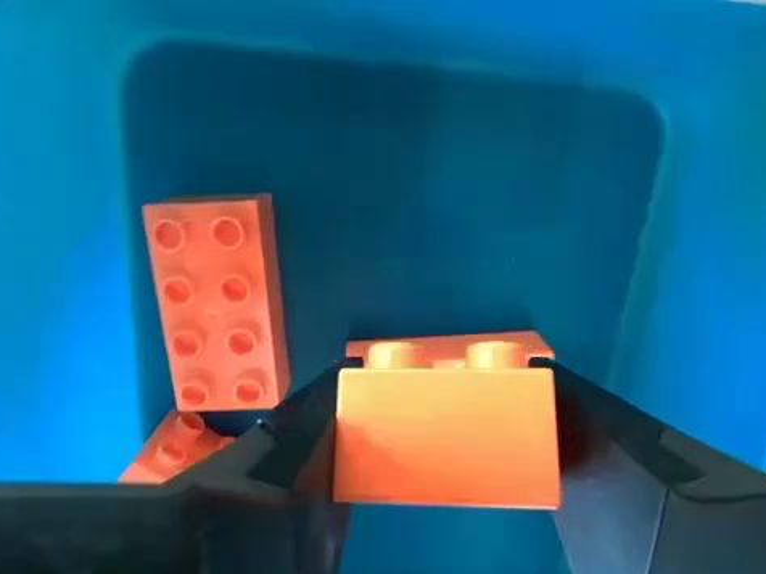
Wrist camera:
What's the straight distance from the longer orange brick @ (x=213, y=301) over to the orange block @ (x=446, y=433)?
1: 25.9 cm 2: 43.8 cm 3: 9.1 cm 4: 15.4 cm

3

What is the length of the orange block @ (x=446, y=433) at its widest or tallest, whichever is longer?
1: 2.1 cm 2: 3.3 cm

2

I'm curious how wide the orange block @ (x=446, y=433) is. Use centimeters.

2.0 cm

